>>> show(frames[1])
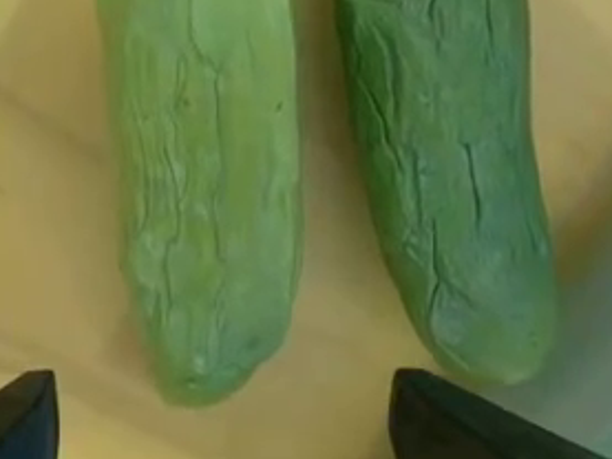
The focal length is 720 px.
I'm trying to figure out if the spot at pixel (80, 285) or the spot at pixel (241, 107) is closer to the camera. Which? It's the spot at pixel (241, 107).
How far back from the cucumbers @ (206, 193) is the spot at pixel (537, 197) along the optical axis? Roughly 0.042 m farther from the camera.
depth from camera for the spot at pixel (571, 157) Somewhere near 0.240 m.
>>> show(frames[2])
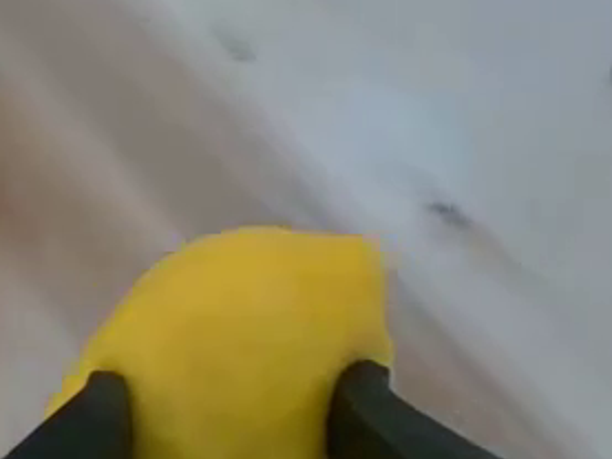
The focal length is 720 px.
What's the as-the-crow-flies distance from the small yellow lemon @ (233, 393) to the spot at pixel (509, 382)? I'd say 0.123 m.
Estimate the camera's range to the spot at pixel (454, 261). Its depth is about 0.204 m.
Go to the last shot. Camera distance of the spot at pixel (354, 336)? 0.105 m or so.
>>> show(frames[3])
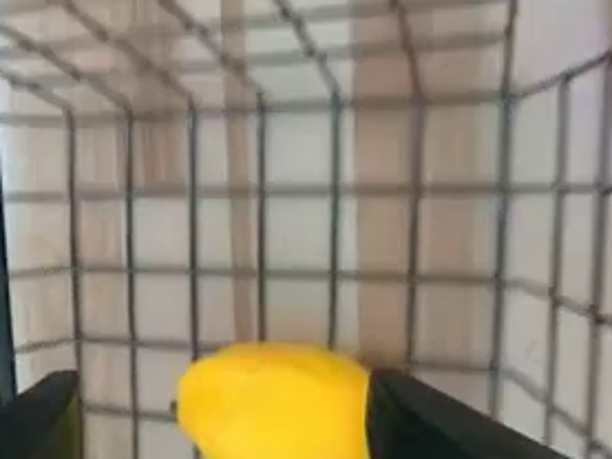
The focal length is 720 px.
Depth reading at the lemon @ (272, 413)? About 0.210 m.
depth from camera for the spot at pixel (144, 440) It's about 0.268 m away.
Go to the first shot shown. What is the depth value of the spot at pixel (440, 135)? About 0.186 m.
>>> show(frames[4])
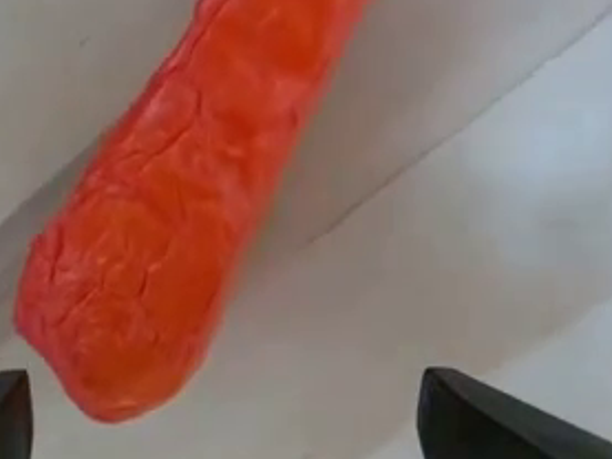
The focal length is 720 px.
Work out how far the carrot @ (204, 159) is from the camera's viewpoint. The camera is 0.114 m from the carrot @ (204, 159).
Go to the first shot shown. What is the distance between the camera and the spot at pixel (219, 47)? Approximately 0.153 m.
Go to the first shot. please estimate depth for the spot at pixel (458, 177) 0.191 m from the camera.
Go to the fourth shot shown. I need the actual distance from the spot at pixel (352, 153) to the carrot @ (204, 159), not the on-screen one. Just about 0.040 m.
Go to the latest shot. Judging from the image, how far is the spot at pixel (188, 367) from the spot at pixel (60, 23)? Looks like 0.074 m.
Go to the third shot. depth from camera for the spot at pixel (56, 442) Close to 0.081 m.
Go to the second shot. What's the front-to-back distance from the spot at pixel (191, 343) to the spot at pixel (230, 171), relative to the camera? Depth difference is 0.115 m.
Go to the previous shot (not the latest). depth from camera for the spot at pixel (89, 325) Estimated at 0.271 m.
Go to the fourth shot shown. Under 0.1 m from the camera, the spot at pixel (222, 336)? no
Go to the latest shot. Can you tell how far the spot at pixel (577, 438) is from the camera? Its depth is about 0.087 m.
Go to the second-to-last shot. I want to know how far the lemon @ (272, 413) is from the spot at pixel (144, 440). It comes to 0.083 m.
